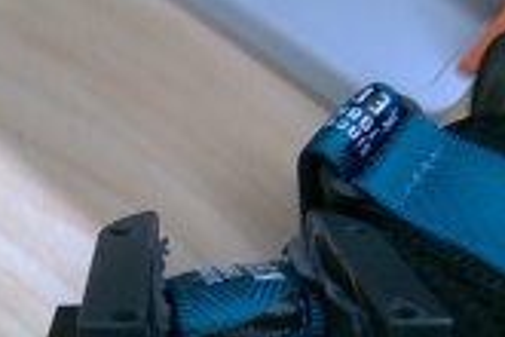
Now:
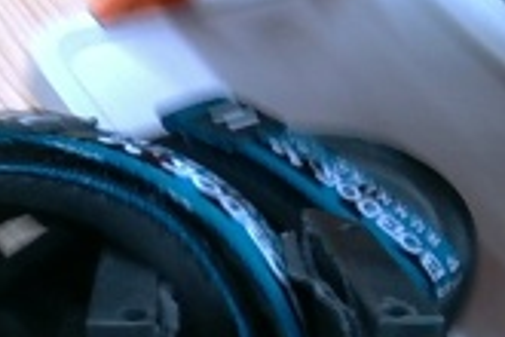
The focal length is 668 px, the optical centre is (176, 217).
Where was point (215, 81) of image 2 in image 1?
out of view
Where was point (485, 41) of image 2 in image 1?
out of view
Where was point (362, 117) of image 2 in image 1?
out of view
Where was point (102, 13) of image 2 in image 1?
out of view
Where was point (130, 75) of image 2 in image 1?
out of view
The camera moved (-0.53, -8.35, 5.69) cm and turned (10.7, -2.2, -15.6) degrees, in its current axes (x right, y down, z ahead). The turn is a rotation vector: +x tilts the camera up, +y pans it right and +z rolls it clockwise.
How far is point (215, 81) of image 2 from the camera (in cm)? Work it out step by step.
In image 1: out of view, so can't triangulate
Estimated depth ≈ 23.4 cm
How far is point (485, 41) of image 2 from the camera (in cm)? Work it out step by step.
In image 1: out of view, so can't triangulate
Estimated depth ≈ 30.3 cm
